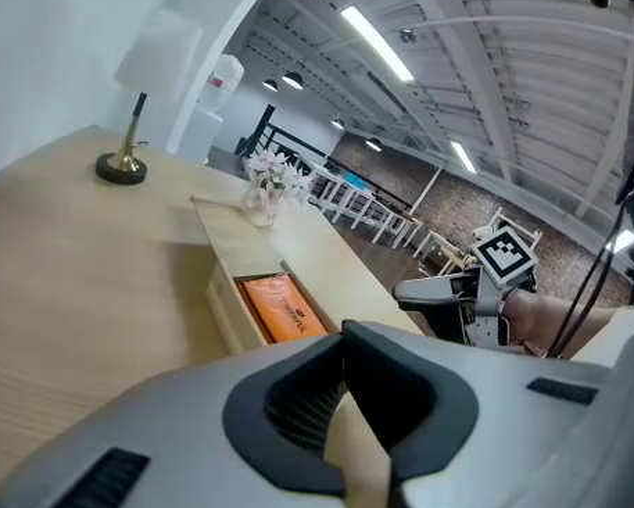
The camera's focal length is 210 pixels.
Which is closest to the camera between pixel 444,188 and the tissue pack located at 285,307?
the tissue pack located at 285,307
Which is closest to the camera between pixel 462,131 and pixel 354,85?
pixel 462,131
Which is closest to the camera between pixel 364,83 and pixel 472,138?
pixel 472,138
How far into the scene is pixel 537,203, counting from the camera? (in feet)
9.4 feet
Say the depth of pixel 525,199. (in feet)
9.9 feet
